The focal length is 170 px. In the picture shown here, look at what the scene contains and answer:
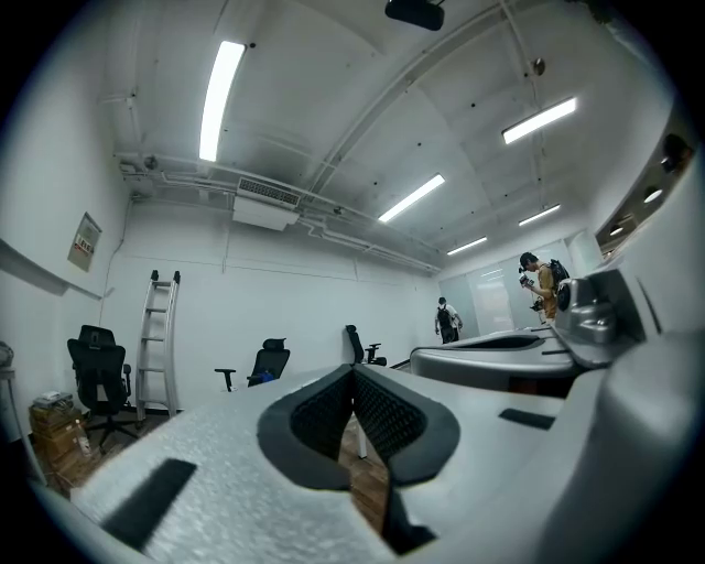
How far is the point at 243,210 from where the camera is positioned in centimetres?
219.5

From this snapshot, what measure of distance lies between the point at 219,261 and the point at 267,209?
1116mm

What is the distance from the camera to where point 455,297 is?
17.536 ft

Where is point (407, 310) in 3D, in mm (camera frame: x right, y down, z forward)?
(1587, 834, 4659)

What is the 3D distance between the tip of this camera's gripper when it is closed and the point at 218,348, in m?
2.728

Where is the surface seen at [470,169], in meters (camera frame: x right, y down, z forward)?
(2.489, -2.369, 2.656)

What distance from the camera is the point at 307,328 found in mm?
2808

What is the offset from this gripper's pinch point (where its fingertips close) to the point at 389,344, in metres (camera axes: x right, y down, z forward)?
(0.888, 1.474, 3.728)

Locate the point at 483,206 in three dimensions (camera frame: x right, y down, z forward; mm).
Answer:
(3726, -2145, 3787)

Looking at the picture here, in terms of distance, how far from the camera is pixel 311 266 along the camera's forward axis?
3.251 m

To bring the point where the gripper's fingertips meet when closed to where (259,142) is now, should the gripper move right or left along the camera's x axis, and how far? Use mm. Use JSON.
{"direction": "left", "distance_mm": 1309}

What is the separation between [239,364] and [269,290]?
4.070ft

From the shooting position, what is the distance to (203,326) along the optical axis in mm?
1823

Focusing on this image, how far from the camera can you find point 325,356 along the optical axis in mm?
2824

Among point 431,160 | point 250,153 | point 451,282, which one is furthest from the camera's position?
point 451,282

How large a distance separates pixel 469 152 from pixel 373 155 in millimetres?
1896

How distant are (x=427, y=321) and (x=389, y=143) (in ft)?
16.578

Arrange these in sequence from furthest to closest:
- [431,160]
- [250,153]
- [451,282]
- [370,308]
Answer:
[451,282] > [370,308] > [431,160] > [250,153]

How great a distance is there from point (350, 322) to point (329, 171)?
288.1cm

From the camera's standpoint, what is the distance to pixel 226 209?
232.5 cm

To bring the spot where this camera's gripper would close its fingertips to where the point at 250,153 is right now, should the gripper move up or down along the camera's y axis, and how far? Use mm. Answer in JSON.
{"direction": "up", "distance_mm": 1940}

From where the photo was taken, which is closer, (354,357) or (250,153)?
(250,153)

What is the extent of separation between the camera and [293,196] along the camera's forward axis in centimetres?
228.5

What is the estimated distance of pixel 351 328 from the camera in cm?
322.4

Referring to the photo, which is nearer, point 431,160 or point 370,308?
point 431,160

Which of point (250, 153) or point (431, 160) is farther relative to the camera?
point (431, 160)

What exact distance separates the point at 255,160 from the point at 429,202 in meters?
3.759
